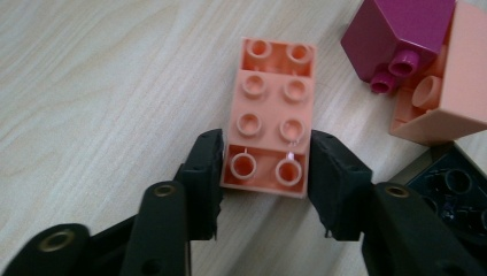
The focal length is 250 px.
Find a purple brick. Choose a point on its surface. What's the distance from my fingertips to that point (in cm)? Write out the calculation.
Where the fingertips would meet: pixel (264, 154), depth ≈ 11.4 cm
Purple brick: pixel (393, 38), depth ≈ 9.3 cm
Ahead = object depth - fingertip depth = 9.3 - 11.4 = -2.1 cm
Right of the fingertips ≈ 4.7 cm
Down from the fingertips ≈ -4.5 cm
Total distance = √(ahead² + right² + down²) = √((-2.1)² + 4.7² + (-4.5)²) = 6.8 cm
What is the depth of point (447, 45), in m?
0.091
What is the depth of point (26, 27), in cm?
13.3
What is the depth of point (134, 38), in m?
0.130
